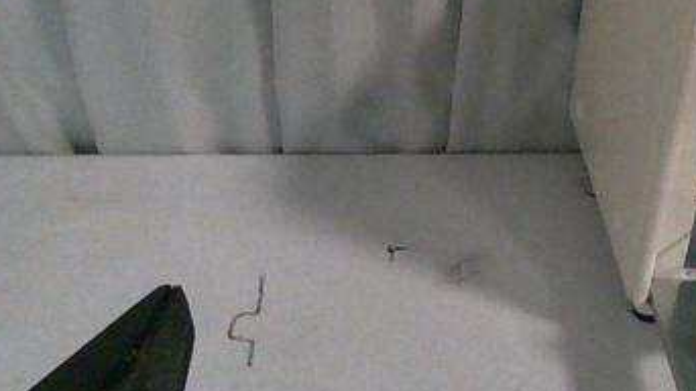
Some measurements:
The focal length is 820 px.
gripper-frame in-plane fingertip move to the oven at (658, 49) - 9.7 cm right, then 9.0 cm down.
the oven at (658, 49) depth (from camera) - 37.6 cm.
